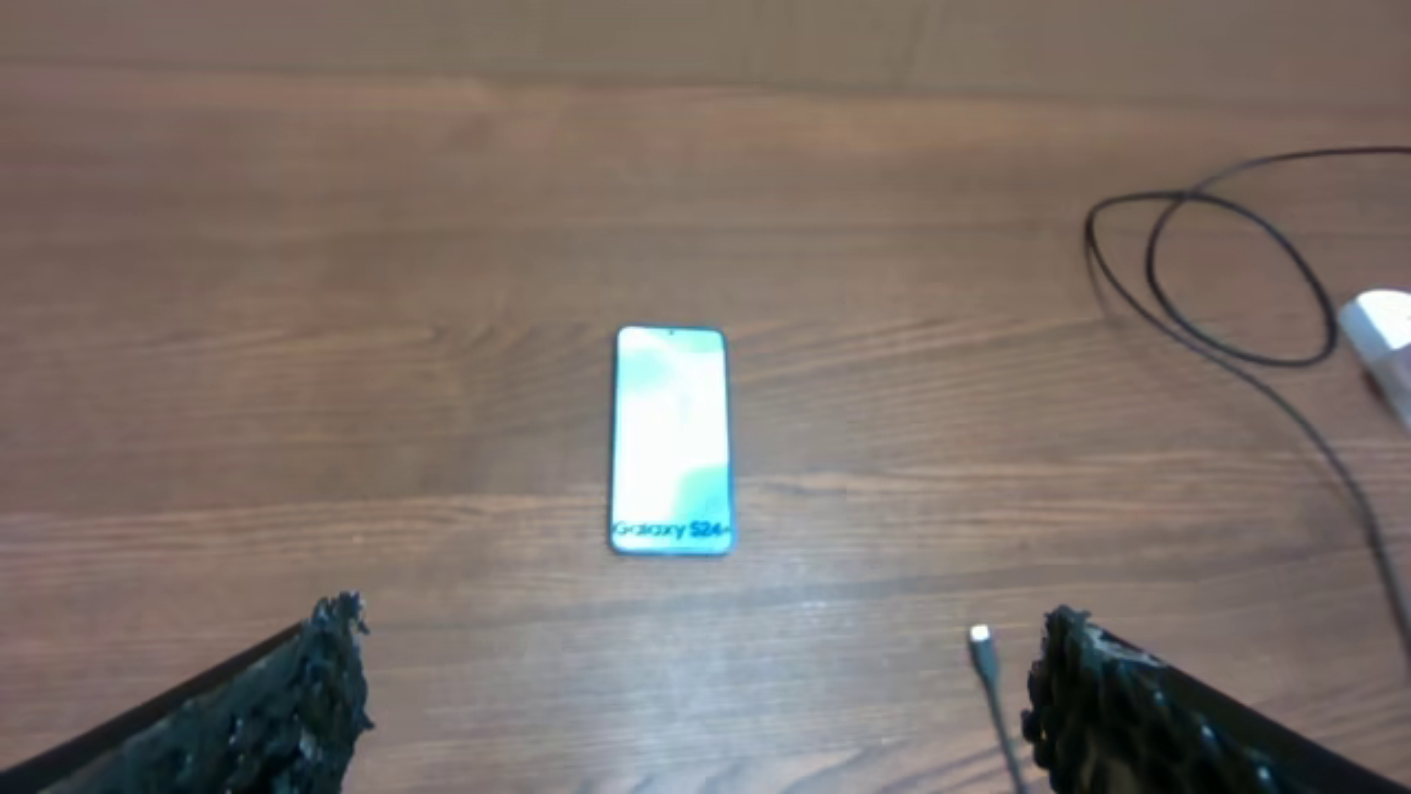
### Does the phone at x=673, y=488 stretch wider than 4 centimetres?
Yes.

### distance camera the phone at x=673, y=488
About 0.442 metres.

